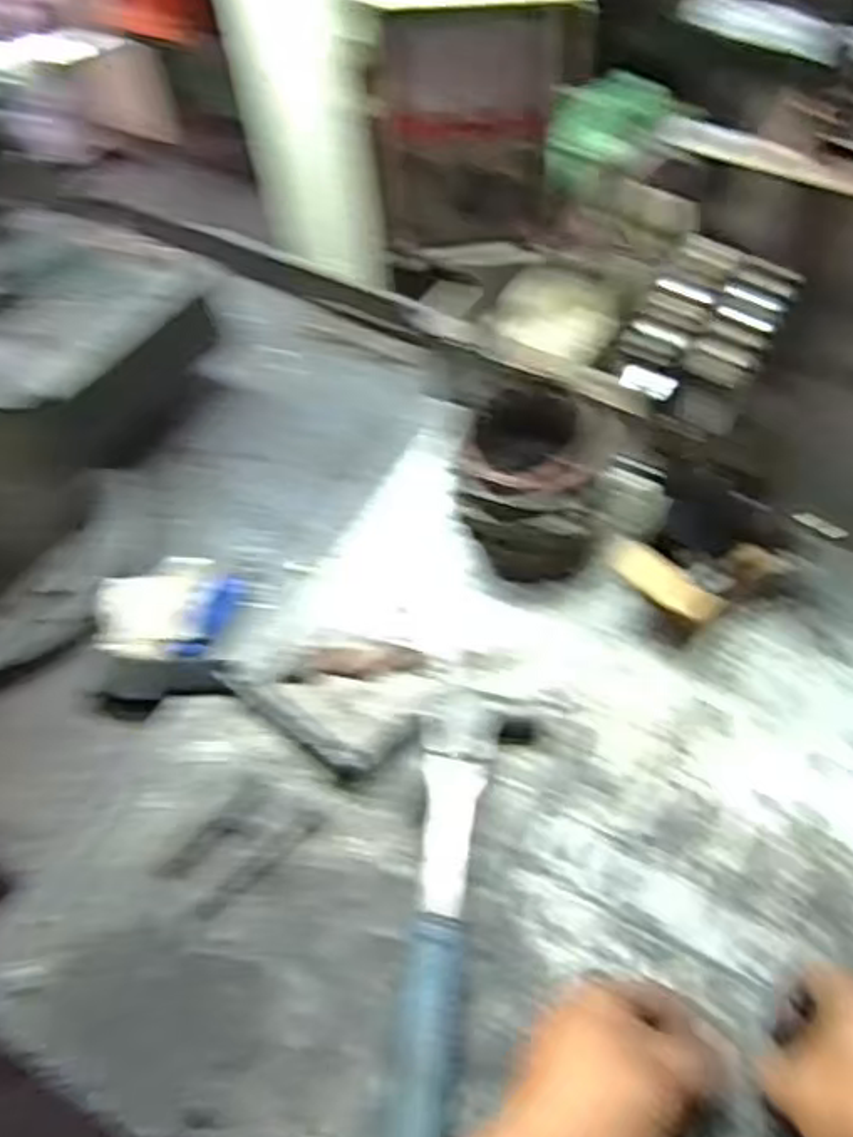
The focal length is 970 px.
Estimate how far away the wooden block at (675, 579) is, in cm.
71.4
